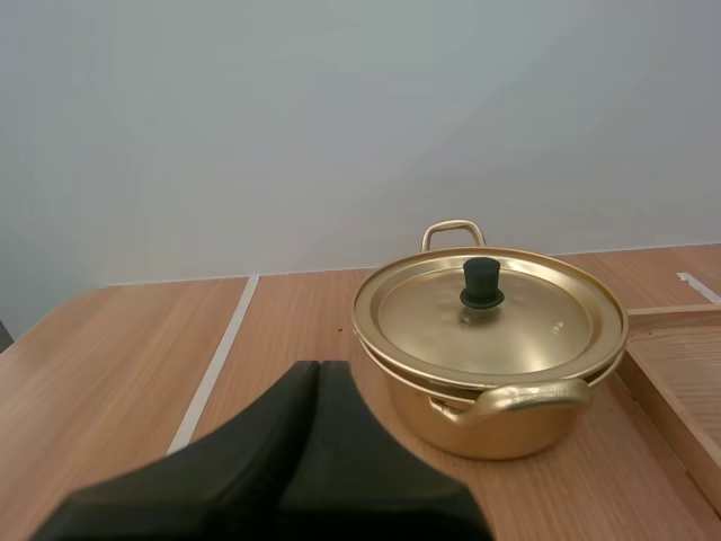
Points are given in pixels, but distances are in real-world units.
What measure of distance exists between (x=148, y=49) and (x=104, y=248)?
227 mm

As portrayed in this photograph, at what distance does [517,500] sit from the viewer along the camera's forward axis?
0.242 metres

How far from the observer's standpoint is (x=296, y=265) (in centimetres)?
50.6

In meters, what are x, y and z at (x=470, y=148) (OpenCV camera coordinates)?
(0.103, -0.122, 0.441)

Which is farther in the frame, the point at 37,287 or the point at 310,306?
the point at 37,287

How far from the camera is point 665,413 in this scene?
26.8cm

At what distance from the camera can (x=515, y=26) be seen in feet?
1.273

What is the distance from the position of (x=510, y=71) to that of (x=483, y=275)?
240mm

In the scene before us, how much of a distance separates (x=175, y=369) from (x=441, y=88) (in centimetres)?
34.9

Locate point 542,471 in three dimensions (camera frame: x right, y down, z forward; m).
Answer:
(0.103, 0.120, 0.257)

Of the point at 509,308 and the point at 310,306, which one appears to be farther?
the point at 310,306

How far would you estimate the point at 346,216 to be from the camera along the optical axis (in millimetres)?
478

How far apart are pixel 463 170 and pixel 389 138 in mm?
84

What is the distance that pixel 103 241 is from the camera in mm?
491

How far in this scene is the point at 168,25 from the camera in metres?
0.387

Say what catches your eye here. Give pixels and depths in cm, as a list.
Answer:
- pot (496, 409): 20.6 cm
- lid (528, 326): 26.1 cm

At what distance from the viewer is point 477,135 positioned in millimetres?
435

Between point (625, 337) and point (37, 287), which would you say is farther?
point (37, 287)
